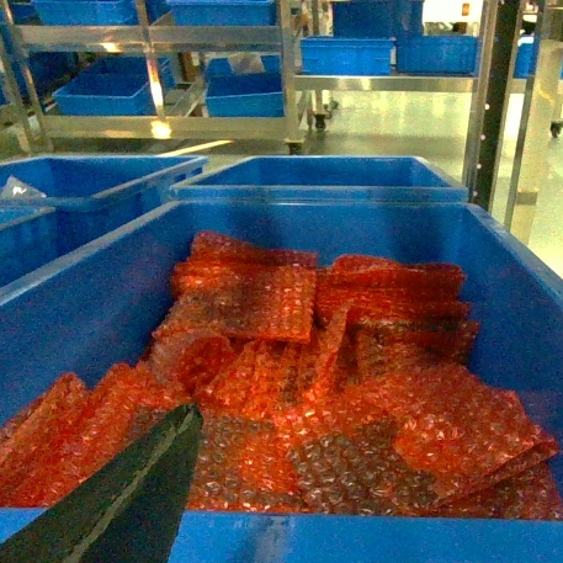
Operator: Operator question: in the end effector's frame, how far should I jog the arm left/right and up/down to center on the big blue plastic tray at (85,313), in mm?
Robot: Shift 206 mm left and 114 mm down.
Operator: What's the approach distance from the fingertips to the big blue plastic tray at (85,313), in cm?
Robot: That'd be 22.8 cm.
